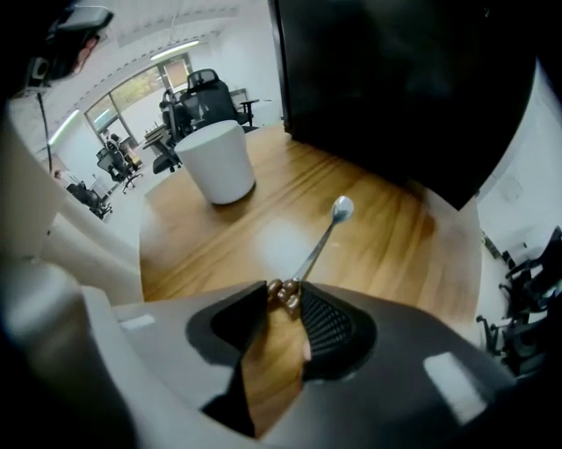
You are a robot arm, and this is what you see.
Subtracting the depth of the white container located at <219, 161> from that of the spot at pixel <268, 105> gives 75 in.
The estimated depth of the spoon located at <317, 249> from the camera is 5 in.
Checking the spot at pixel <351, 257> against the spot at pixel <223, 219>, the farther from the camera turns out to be the spot at pixel <223, 219>.
